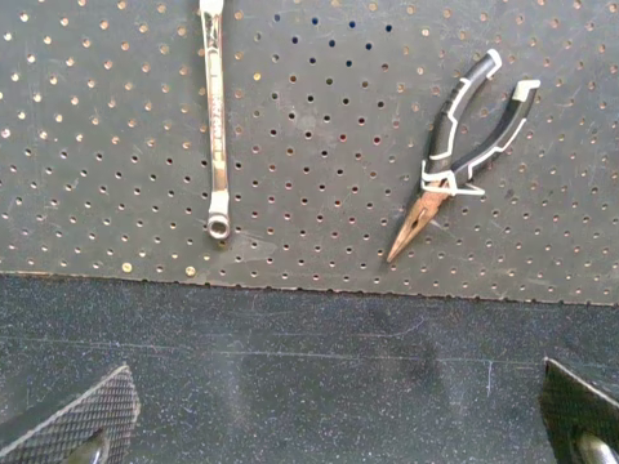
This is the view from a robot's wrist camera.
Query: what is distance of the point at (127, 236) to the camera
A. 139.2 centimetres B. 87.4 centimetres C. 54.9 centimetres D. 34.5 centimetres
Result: D
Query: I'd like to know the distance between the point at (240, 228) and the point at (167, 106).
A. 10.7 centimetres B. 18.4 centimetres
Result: A
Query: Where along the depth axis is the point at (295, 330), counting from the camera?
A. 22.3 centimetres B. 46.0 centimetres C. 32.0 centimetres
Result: C
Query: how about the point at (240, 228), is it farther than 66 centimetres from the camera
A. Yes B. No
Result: B
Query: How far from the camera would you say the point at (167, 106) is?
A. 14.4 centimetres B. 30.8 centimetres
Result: B
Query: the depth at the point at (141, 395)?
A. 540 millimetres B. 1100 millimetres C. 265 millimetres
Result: C
